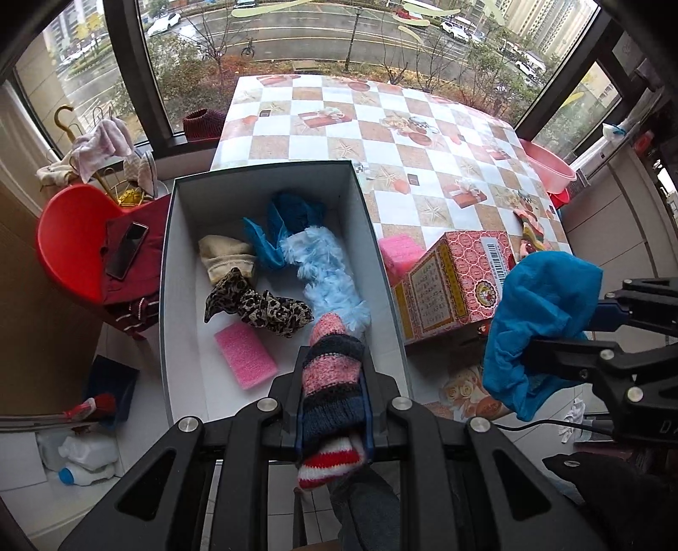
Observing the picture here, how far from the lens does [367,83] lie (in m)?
0.48

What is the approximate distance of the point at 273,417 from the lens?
7.4cm

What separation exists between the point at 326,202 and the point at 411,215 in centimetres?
13.6

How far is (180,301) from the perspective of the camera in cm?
23.8

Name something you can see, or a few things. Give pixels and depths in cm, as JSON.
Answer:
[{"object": "striped knit sock", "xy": [333, 369], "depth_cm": 8.7}, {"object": "red patterned carton", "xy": [454, 280], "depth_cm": 19.3}, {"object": "checkered tablecloth", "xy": [424, 140], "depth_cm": 45.2}, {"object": "open grey box", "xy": [170, 271], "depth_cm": 21.5}, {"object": "black phone", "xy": [126, 250], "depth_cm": 52.8}]

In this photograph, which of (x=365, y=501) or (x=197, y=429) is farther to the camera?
(x=365, y=501)

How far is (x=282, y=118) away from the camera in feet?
1.36

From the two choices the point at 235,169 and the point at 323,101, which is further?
the point at 323,101

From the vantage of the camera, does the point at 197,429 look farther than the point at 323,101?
No

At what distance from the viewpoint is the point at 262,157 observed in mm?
377

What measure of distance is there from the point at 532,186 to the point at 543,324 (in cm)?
63.2

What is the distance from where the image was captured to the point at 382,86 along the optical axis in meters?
0.49

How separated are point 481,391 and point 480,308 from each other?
0.658 feet

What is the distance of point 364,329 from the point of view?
277 millimetres

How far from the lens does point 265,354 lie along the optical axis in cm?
26.8

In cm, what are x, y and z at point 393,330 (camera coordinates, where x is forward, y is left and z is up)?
(22.4, -5.4, -3.7)

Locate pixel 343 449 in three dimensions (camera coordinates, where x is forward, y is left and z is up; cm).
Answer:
(7.3, -0.4, -5.2)

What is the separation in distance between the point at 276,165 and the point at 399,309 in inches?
8.59
